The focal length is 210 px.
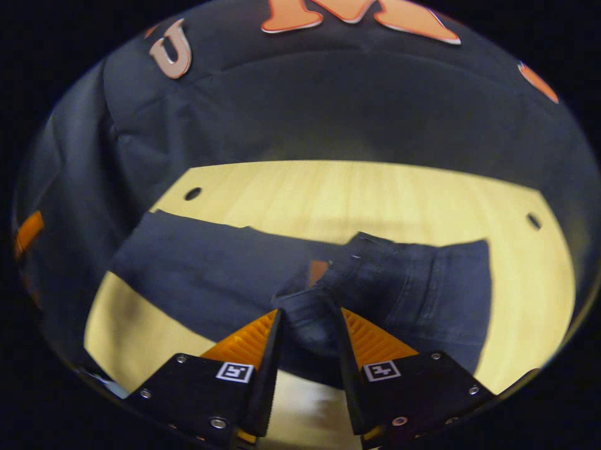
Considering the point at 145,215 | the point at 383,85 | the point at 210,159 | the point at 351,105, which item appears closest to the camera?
the point at 383,85

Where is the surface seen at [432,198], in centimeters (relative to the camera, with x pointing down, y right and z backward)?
(-5.9, 25.2, -32.4)

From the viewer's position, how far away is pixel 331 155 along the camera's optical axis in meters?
0.462

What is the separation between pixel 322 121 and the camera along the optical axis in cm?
38.5

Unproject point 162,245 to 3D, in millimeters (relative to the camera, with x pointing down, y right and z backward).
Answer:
(47, -285, -345)

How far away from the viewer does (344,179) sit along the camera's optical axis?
0.409 meters

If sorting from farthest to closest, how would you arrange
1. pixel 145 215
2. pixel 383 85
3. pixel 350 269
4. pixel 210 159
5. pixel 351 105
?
pixel 210 159
pixel 145 215
pixel 351 105
pixel 383 85
pixel 350 269

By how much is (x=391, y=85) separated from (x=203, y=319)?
52.9cm

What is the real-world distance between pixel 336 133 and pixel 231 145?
30.4 centimetres

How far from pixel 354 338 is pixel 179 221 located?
1.427 ft

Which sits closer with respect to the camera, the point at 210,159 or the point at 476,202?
the point at 476,202

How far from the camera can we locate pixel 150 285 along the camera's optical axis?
10.84 inches

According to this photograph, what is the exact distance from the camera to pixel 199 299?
0.244 metres

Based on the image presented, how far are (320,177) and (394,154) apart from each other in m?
0.183

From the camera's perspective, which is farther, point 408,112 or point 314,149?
point 314,149

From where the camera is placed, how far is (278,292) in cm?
23.7

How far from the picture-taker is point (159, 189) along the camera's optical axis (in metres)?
0.634

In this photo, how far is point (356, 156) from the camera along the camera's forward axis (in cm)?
44.1

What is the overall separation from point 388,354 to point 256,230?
0.984 feet

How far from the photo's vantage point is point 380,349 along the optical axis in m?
0.079

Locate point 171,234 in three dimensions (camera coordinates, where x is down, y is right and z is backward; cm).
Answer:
(2.1, -27.4, -36.6)

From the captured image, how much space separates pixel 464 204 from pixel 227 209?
488 mm

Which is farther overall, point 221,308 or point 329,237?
point 329,237
